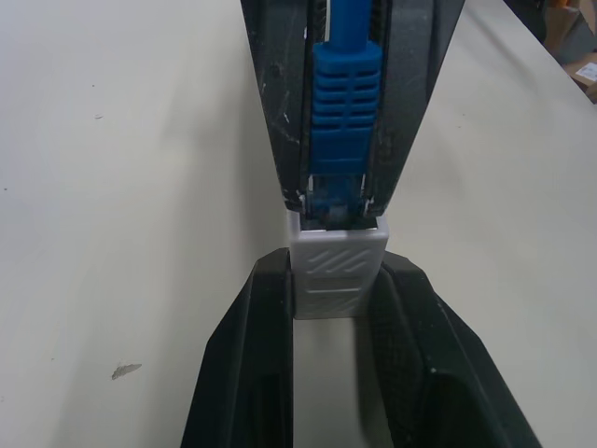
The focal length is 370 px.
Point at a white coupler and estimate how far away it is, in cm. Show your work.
Position in the image: (338, 267)
Opposite edges: (291, 266), (380, 266)
Apparent size = 380 - 291 = 89 px
Real size ≈ 1.9 cm
Distance = focal length * real size / apparent size = 370 * 1.9 / 89 = 7.9 cm
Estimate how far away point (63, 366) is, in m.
0.09
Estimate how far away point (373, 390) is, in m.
0.09
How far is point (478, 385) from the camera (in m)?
0.06
